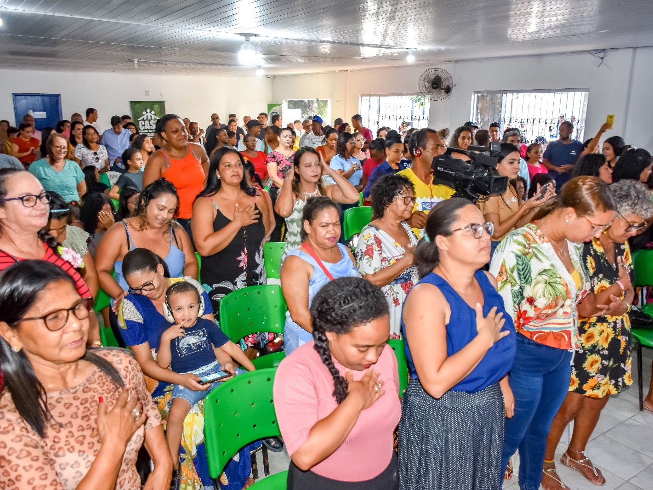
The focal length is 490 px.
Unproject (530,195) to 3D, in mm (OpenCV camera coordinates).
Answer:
(2352, -577, 5755)

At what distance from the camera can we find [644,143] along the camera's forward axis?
8579 mm

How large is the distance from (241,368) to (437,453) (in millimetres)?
1244

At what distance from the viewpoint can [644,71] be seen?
838 cm

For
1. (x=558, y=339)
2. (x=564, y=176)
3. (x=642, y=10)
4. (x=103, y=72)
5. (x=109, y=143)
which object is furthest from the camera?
(x=103, y=72)

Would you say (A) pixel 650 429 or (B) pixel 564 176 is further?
(B) pixel 564 176

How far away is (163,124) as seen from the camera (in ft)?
12.6

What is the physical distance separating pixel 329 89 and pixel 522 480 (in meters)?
14.5

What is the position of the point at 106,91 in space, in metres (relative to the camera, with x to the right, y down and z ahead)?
(-6.64, -4.65, 14.80)

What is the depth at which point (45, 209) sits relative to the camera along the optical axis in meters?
2.06

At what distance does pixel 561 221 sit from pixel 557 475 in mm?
1456

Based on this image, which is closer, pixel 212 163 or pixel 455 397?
pixel 455 397

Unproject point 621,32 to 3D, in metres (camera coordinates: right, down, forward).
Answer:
(4.00, -2.88, 6.77)

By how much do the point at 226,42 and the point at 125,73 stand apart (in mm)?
8355

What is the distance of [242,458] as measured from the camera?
2.34m

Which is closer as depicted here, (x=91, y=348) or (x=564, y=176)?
(x=91, y=348)

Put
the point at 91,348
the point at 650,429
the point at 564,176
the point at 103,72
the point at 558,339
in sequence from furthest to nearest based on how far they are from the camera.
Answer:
the point at 103,72 → the point at 564,176 → the point at 650,429 → the point at 558,339 → the point at 91,348

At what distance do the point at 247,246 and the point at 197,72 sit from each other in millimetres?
13372

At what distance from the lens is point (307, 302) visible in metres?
2.35

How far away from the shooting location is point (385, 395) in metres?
1.57

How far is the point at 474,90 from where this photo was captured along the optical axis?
11.3 m

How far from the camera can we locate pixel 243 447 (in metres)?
2.16

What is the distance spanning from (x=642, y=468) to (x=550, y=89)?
28.1 ft
